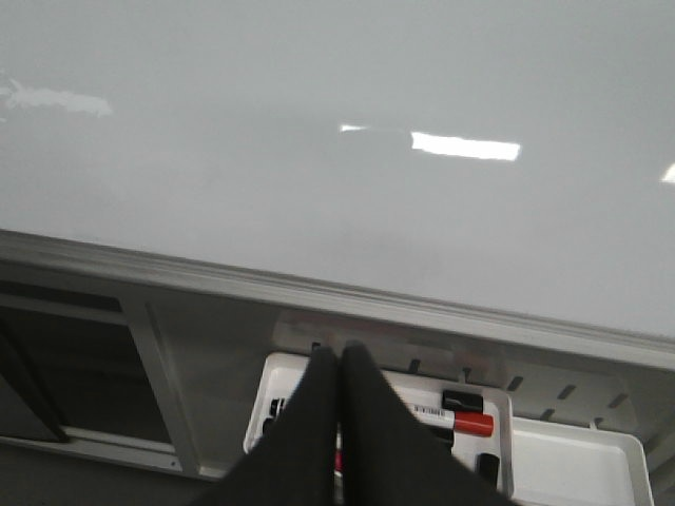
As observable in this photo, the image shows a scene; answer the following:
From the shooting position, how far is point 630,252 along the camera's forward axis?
28.0cm

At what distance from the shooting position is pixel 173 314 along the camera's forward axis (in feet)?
1.291

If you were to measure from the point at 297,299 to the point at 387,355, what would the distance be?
13.6 cm

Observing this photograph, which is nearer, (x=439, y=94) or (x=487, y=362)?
(x=439, y=94)

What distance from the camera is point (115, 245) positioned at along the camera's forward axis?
0.303 metres

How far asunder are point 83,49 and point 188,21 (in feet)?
0.197

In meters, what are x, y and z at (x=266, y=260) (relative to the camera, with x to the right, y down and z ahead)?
(-0.044, 0.011, 0.299)

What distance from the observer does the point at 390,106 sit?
0.271 m

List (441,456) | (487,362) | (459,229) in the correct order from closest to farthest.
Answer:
(441,456), (459,229), (487,362)

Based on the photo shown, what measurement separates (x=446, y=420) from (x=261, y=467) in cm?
36.6

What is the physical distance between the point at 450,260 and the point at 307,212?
0.085 m

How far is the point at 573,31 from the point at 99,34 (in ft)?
0.794

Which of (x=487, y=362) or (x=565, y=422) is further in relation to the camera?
(x=565, y=422)

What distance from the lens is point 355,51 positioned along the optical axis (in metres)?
0.266

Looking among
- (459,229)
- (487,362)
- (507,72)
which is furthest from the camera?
(487,362)

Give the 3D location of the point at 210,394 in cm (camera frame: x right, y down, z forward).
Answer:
(-12.3, 14.3, 48.4)

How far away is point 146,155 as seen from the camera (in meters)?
0.290

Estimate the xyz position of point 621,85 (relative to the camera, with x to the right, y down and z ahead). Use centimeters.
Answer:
(13.8, -7.7, 25.7)

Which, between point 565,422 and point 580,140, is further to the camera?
point 565,422

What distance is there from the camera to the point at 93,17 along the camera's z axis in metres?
0.274

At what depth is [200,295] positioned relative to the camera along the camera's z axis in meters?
0.304

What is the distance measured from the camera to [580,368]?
313mm

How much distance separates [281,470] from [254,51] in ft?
0.798
